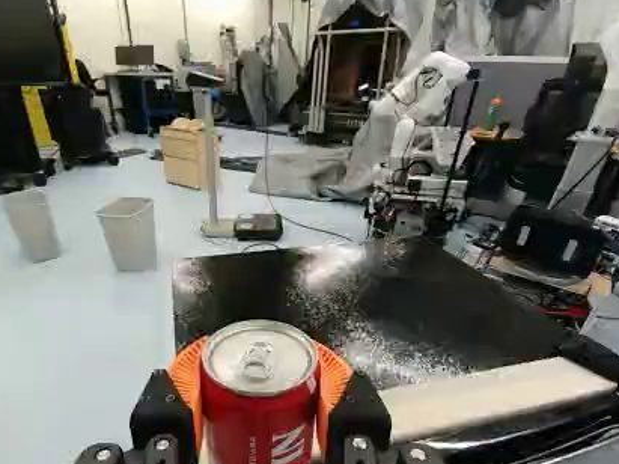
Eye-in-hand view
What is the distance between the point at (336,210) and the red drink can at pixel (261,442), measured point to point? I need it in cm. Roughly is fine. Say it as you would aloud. three hundred twenty-four centimetres
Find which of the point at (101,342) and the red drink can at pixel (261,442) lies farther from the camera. the point at (101,342)
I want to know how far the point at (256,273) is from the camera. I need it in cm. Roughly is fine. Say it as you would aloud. fifty-six centimetres
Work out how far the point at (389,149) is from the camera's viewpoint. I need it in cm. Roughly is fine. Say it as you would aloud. two hundred eighty-eight centimetres
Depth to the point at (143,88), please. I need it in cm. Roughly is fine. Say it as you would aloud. six hundred twenty-nine centimetres
